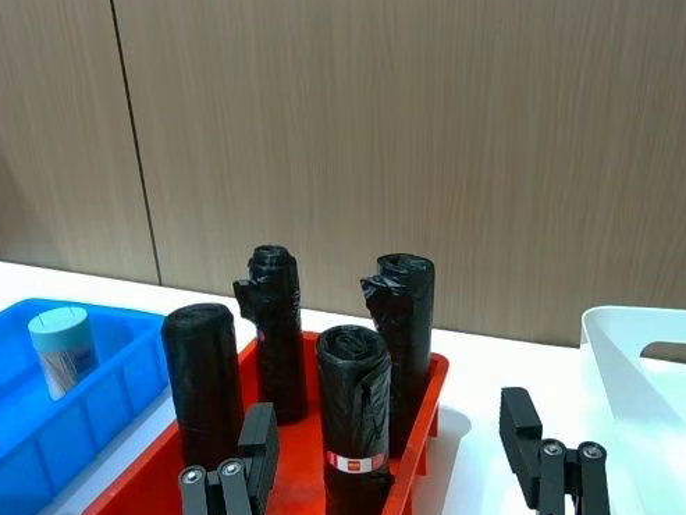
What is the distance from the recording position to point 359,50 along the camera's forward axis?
22.08 inches

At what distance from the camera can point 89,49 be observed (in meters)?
0.68

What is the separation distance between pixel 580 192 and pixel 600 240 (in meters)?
0.05

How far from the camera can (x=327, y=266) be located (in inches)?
26.55

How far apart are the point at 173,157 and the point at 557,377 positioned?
0.52 m

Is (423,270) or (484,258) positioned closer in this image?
(423,270)

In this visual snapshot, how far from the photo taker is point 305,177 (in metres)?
0.64

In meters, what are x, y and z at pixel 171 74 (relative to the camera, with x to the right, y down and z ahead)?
(-0.202, -0.217, 0.653)

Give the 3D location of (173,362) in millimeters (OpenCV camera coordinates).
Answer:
(-106, 66, 353)

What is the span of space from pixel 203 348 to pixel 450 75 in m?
0.36

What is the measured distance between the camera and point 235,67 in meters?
0.62

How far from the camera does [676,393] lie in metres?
0.45

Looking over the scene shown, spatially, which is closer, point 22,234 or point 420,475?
point 420,475

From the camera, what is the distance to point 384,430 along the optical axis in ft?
1.06

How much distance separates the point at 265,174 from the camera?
65.7cm

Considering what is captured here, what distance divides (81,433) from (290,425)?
0.552 ft

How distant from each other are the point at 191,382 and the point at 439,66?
0.38 m

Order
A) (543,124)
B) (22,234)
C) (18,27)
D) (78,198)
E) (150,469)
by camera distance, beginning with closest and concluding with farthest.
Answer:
(150,469) → (543,124) → (18,27) → (78,198) → (22,234)

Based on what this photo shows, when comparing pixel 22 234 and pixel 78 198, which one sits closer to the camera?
pixel 78 198

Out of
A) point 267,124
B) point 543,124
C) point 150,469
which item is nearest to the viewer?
point 150,469

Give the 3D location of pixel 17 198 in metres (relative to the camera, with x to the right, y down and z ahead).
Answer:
(-0.472, -0.087, 0.818)

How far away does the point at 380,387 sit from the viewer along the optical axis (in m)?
0.31

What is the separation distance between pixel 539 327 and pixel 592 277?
0.273ft
